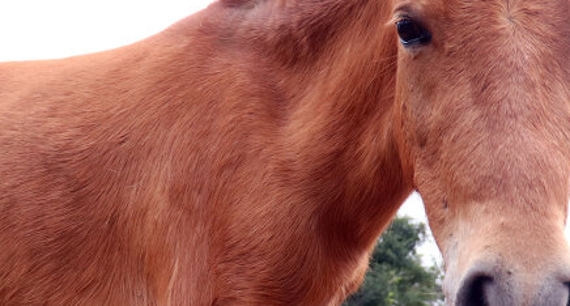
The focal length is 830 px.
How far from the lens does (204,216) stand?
243 cm

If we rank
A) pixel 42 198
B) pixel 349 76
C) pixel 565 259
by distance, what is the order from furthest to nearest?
pixel 42 198 → pixel 349 76 → pixel 565 259

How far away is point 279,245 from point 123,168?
2.39 feet

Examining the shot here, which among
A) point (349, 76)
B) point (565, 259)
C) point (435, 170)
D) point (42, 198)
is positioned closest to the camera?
point (565, 259)

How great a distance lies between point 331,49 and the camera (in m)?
2.59

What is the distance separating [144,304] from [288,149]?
2.28 ft

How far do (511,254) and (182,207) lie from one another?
43.8 inches

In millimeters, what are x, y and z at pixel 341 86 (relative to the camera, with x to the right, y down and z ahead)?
(163, -193, 2466)

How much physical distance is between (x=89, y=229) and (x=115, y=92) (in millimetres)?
533

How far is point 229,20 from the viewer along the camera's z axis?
289cm

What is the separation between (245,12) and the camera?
9.48ft

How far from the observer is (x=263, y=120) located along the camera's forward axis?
251 centimetres

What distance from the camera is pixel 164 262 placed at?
2.49 meters

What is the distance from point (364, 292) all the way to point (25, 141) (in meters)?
14.6

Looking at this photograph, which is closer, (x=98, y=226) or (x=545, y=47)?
(x=545, y=47)

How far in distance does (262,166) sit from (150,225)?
1.44 ft

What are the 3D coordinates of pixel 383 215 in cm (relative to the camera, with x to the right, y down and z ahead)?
(28, 18, 245)

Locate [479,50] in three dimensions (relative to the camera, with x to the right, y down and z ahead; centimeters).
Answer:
(45, -24, 202)

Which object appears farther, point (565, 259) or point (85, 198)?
point (85, 198)

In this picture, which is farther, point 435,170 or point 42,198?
point 42,198

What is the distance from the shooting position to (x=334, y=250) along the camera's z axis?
2.38 metres

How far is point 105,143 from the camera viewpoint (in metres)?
2.84

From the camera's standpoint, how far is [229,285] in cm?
227
